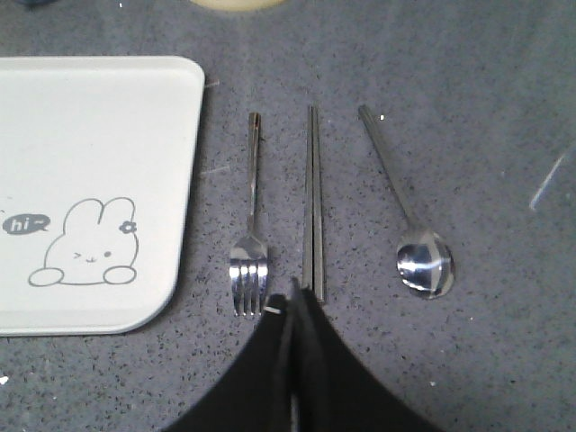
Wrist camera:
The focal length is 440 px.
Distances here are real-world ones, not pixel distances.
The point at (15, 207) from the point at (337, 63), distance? 30.0 cm
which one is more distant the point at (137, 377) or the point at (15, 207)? the point at (15, 207)
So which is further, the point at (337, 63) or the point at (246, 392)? the point at (337, 63)
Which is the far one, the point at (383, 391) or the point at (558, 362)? the point at (558, 362)
